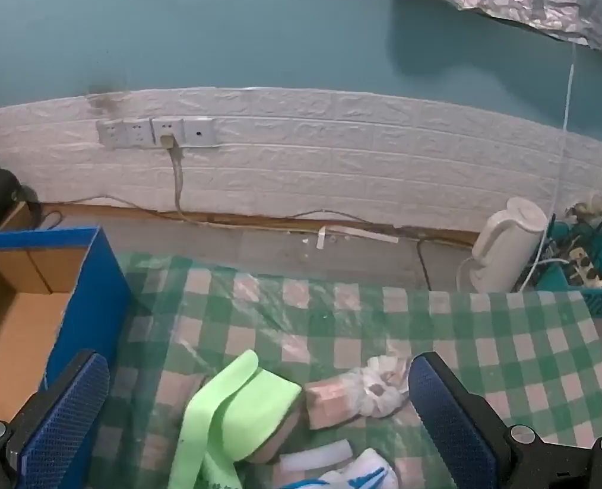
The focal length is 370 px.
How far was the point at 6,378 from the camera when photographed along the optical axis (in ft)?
1.015

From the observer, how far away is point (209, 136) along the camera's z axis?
2.852 feet

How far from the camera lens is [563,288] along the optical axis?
0.776 meters

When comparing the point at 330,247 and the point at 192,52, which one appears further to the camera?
the point at 330,247

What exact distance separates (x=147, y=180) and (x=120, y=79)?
313 millimetres

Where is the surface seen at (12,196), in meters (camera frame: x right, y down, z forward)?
(-0.920, -0.163, 0.907)

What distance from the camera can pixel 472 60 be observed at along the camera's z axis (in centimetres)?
67.4

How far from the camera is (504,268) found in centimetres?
83.3

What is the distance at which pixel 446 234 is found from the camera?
1.025 meters

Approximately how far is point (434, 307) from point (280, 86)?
59.0 cm

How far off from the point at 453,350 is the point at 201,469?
0.303m

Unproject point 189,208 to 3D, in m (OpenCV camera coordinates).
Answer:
(-0.324, -0.108, 1.036)

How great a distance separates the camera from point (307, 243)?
1.016 metres

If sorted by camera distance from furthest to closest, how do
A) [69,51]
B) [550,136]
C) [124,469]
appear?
[550,136] > [69,51] > [124,469]

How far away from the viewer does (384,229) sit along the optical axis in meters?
1.035

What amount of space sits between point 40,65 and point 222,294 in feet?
2.806

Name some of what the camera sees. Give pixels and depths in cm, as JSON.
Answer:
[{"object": "checked worktop", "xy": [481, 332], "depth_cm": 40.6}]

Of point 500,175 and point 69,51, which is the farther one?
point 500,175
